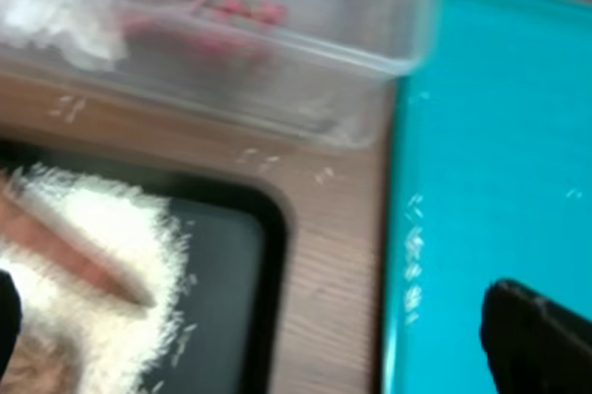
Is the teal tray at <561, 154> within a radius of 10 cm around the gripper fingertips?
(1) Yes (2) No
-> 2
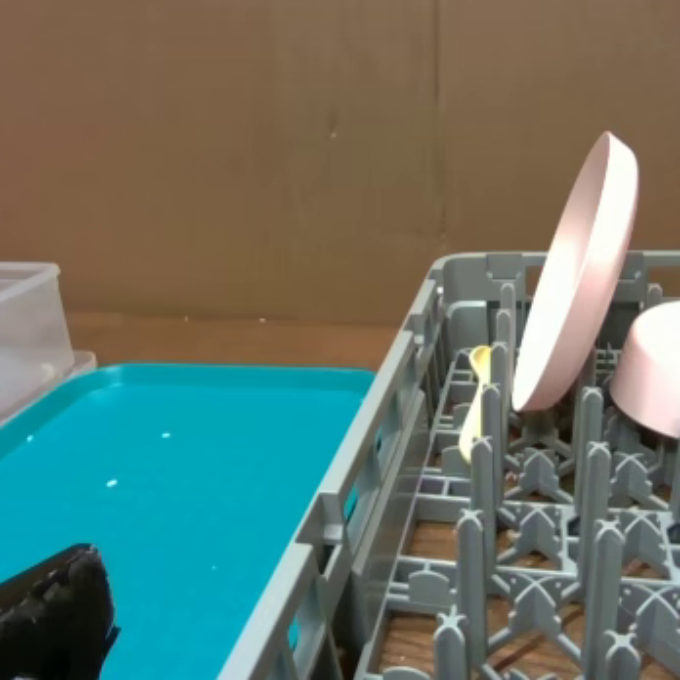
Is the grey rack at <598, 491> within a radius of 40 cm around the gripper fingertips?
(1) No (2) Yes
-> 2
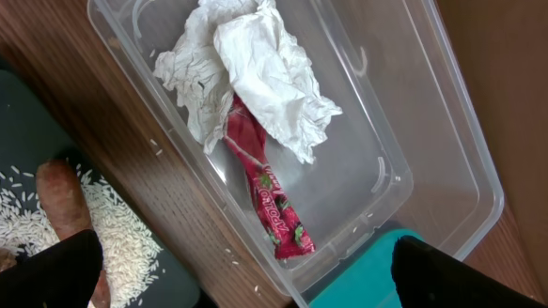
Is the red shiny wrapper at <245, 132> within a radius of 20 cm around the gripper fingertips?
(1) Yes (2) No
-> 1
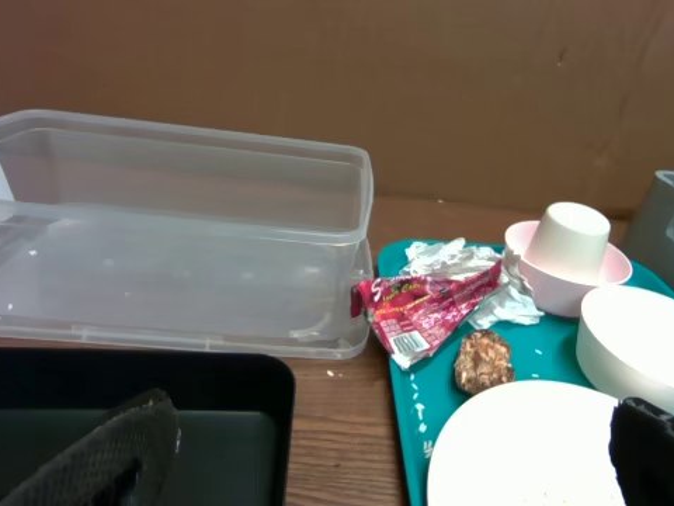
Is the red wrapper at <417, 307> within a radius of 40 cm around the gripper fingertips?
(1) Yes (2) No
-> 1
